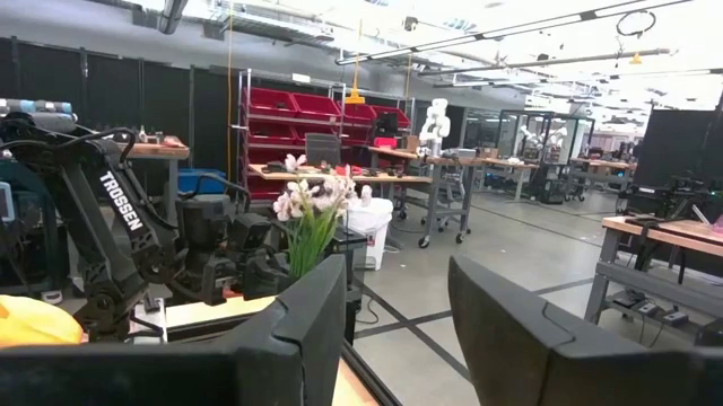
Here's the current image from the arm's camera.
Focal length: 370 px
- Find the distance between pixel 111,289 and the camera. Report lengths in meters. Reply in plain English.
- The depth of pixel 111,289 is 0.54 m.
- checking depth order, pixel 262,258 or pixel 547,206 nearer the camera? Reply in plain English.
- In the comparison between pixel 262,258 and pixel 547,206, the closer to the camera is pixel 262,258.
- Guess how far pixel 442,315 is from the lens. Report lengths in meters. Reply in plain English.
- Pixel 442,315 is at a depth of 2.58 m.
- What's the camera's distance to pixel 437,245 in meters? Reply in plain English.
- The estimated depth of pixel 437,245 from the camera is 4.05 m.
- the camera and pixel 88,230 more than 1.2 m apart? (yes/no)
- No.
- Guess how far pixel 28,187 is from the lens. Report lengths in meters. Reply in plain English.
- The z-distance from the camera to pixel 28,187 is 2.05 m.
